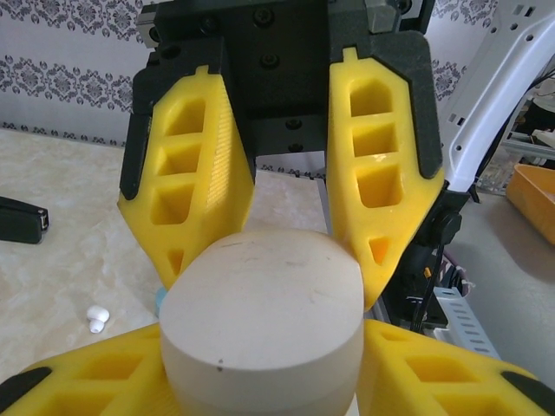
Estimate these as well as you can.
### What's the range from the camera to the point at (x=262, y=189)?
58.9 cm

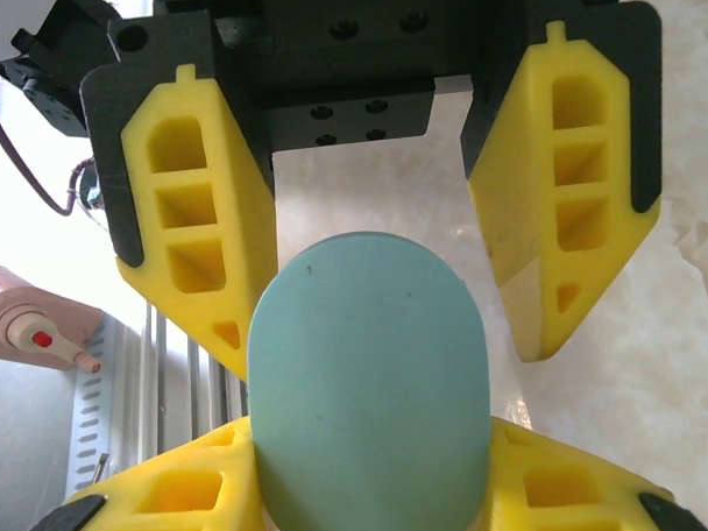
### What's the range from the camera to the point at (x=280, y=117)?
13.1 cm

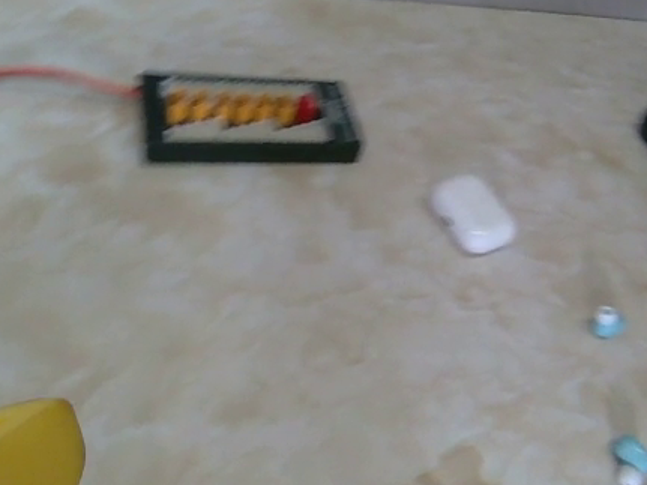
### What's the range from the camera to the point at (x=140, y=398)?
28.9 cm

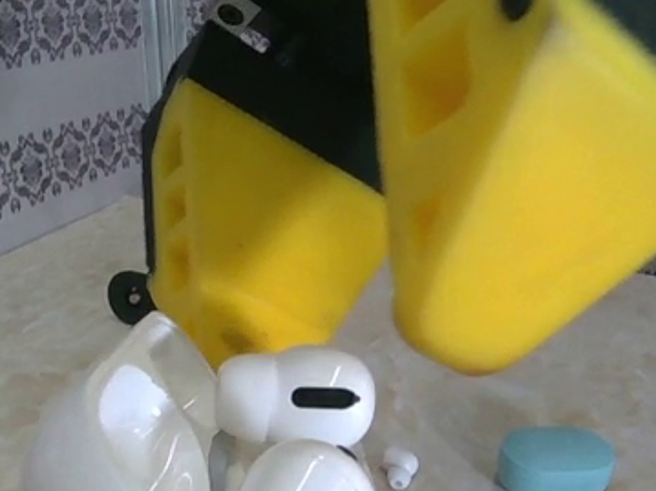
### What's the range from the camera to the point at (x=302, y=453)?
7.3 cm

